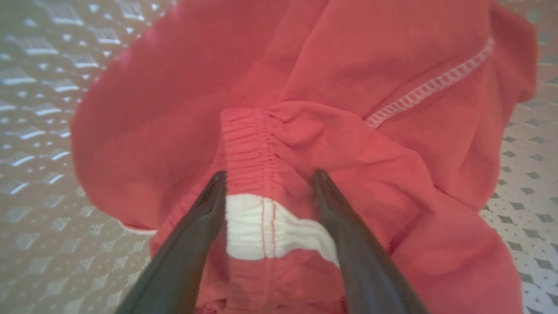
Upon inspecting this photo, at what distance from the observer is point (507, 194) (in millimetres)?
189

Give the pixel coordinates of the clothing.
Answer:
(349, 65)
